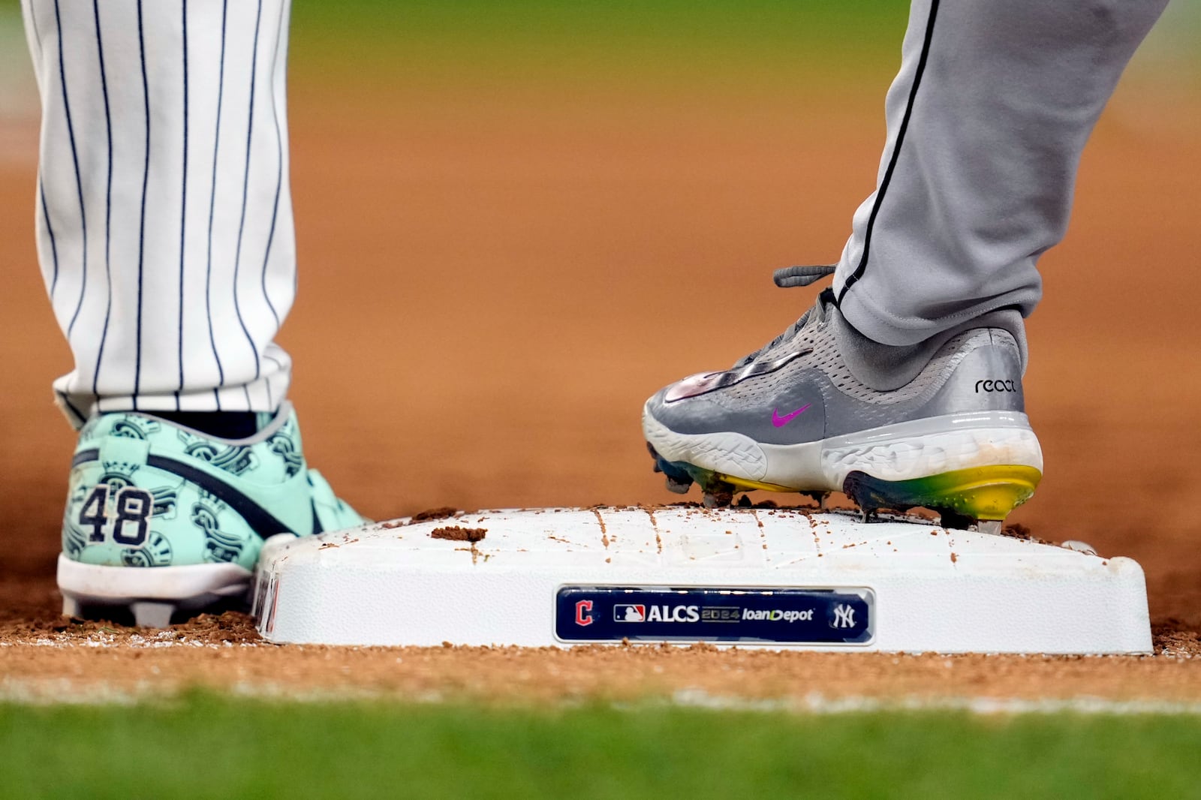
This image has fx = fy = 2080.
In the real world, how wide is the mint green cleat at (x=183, y=512)? Report lengths in centimeters. Format: JSON
=> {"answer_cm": 11.0}
What size is the baseball base sticker at (x=716, y=615) along its longest edge? Report lengths in centimeters. Format: JSON
=> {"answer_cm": 16.2}
The gray cleat at (x=859, y=418) less wide than 5.4 cm? Format: JSON
=> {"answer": false}
Tell me the actual length of the white base at (x=699, y=555). Report lengths in centimeters. Format: JSON
=> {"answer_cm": 45.4}
Guess how far the baseball base sticker at (x=716, y=615) is from the lens. Report lengths in centimeters. Format: JSON
=> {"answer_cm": 106.1}
I want to know how far the mint green cleat at (x=183, y=512) is from the camera. Report lengths in centimeters. Format: JSON
=> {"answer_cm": 118.1}
